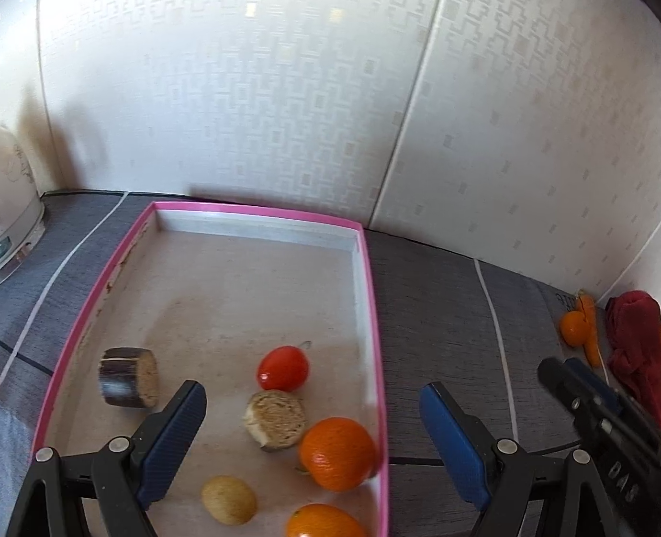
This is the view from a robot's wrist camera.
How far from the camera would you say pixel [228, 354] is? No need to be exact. 17 cm
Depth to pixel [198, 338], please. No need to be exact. 17 cm
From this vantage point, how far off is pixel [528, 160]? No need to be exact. 21 cm
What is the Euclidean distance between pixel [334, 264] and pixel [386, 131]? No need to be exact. 12 cm
